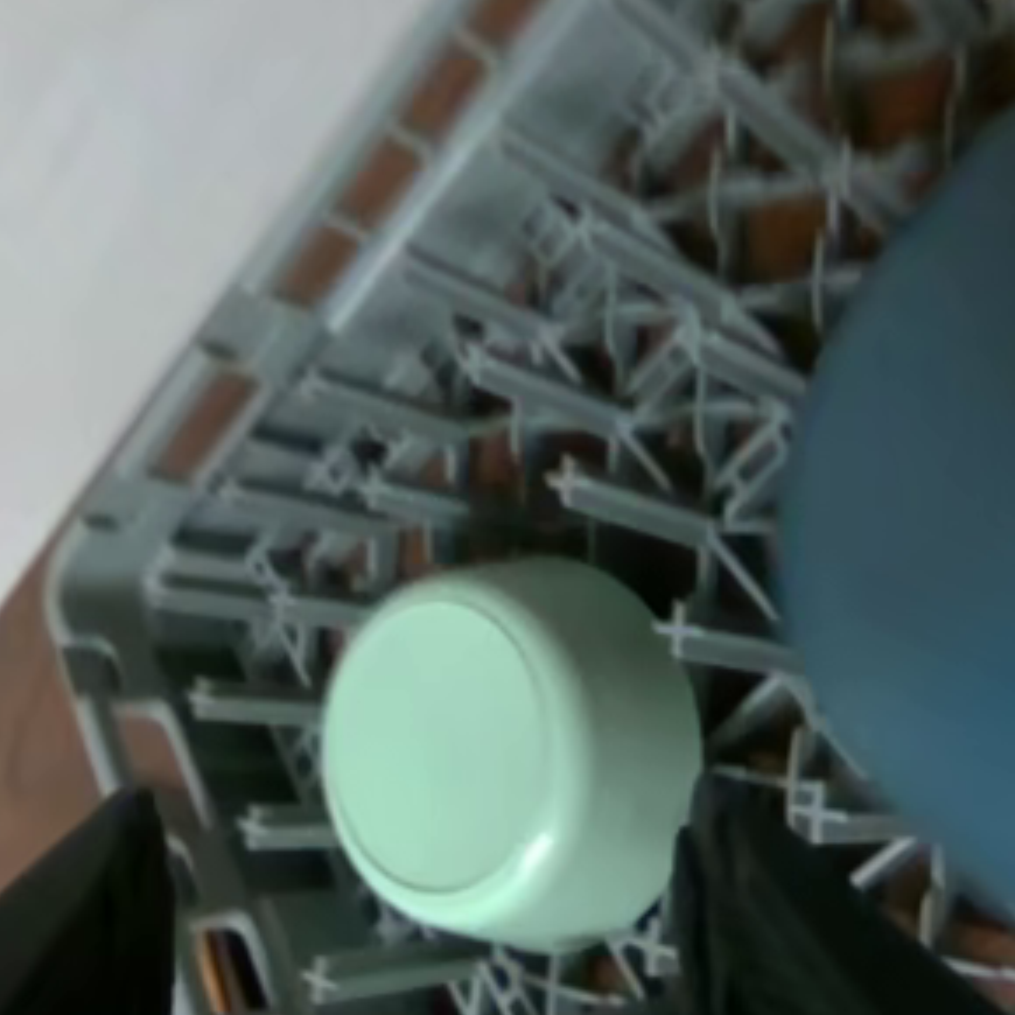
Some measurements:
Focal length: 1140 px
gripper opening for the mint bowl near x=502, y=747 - 113 mm
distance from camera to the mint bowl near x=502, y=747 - 305 mm
